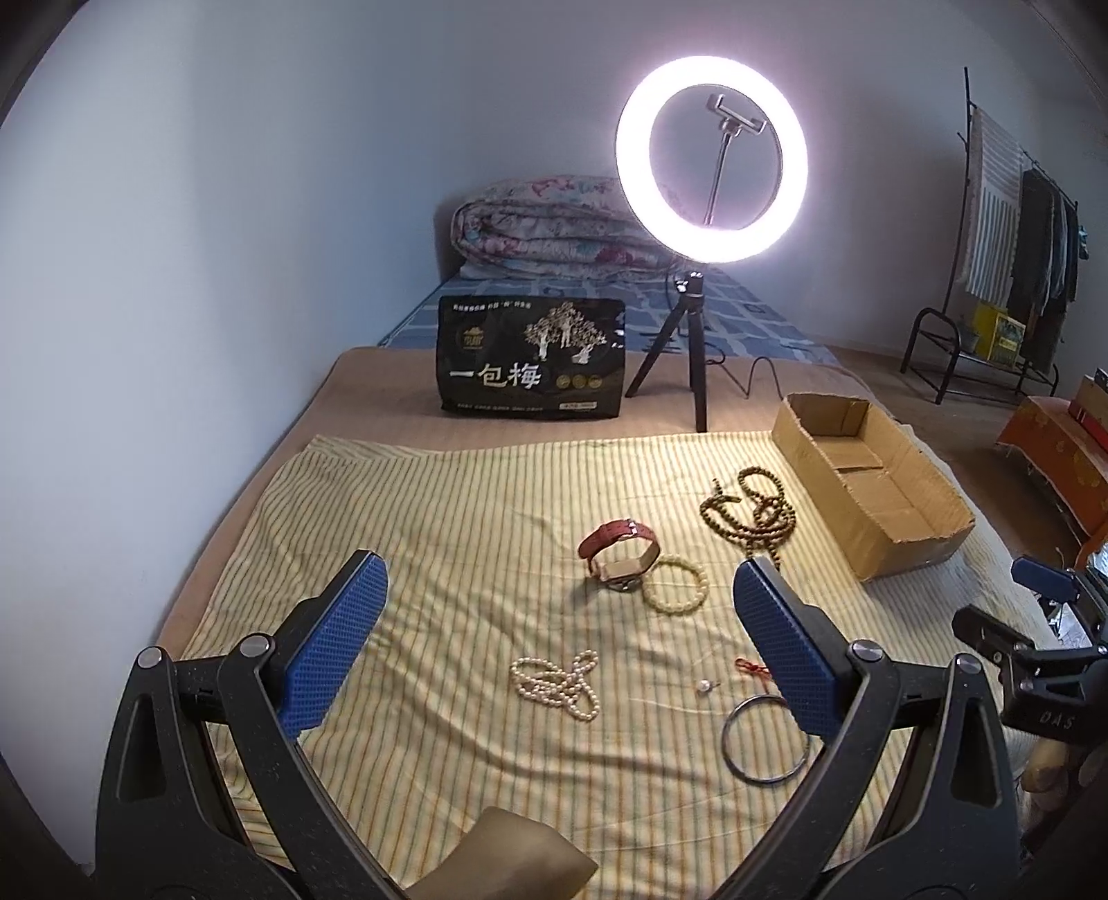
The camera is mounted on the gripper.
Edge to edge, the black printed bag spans 15.1 centimeters.
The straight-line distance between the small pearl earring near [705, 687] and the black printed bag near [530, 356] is 40.4 centimeters.
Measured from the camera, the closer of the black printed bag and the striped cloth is the striped cloth.
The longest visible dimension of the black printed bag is 23.5 centimeters.
